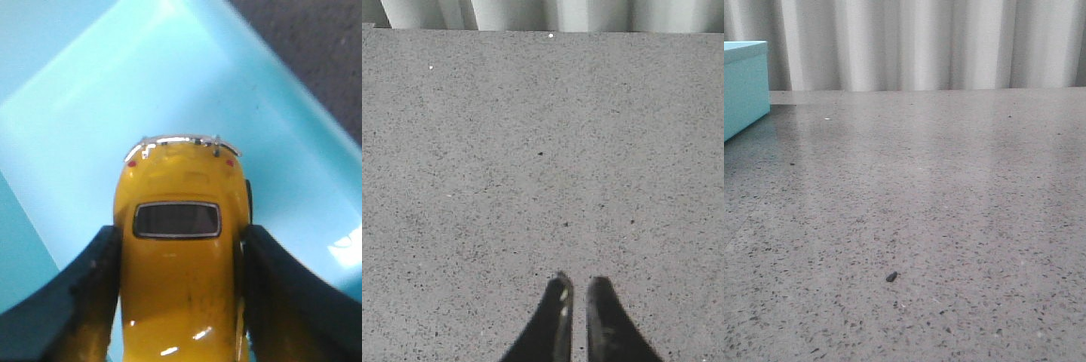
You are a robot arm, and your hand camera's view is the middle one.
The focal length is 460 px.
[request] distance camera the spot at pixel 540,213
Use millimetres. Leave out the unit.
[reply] 429
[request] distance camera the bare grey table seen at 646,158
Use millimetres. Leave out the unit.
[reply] 458
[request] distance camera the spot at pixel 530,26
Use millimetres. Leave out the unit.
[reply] 631
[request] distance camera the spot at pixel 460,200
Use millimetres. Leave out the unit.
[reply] 450
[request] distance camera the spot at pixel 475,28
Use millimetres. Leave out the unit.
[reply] 640
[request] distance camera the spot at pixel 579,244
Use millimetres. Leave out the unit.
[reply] 403
